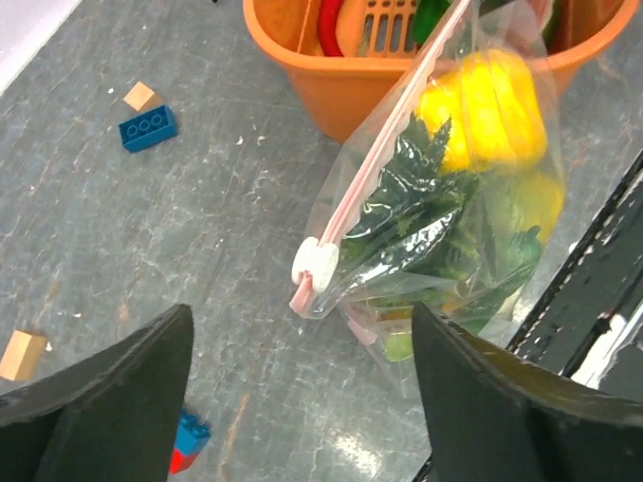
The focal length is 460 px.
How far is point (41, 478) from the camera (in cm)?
6.3
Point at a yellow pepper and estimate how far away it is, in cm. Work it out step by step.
Location: (482, 97)
Edge pixels: (464, 57), (491, 165)
Apparent size = √((491 - 464)² + (165 - 57)²) = 111 px
Real size ≈ 5.3 cm
Depth = focal length × real size / apparent size = 460 × 5.3 / 111 = 22.0 cm
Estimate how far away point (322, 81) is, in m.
0.353
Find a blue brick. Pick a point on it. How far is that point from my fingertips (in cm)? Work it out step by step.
Where the fingertips would meet: at (301, 312), depth ≈ 14.9 cm
Blue brick: at (152, 127), depth ≈ 53.1 cm
Ahead = object depth - fingertip depth = 53.1 - 14.9 = 38.2 cm
Right of the fingertips ≈ -17.8 cm
Down from the fingertips ≈ -16.8 cm
Total distance = √(ahead² + right² + down²) = √(38.2² + (-17.8)² + (-16.8)²) = 45.4 cm
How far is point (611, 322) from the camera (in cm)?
39.1
